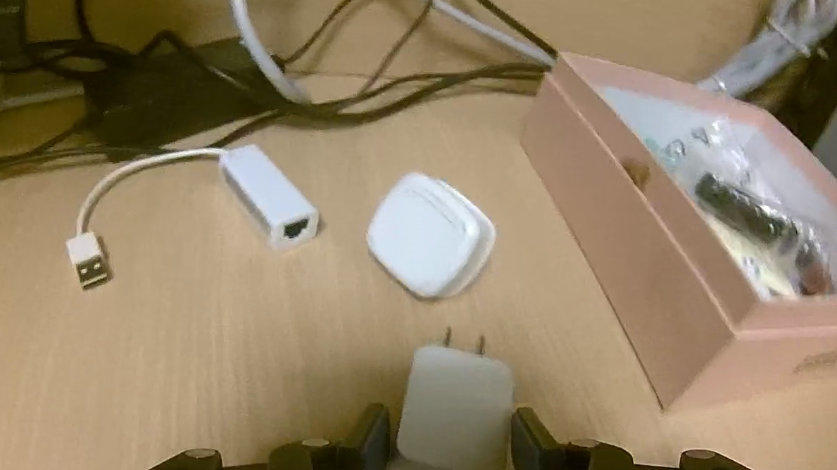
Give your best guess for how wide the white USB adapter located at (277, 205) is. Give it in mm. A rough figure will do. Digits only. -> 22
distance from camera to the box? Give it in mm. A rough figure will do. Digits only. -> 180
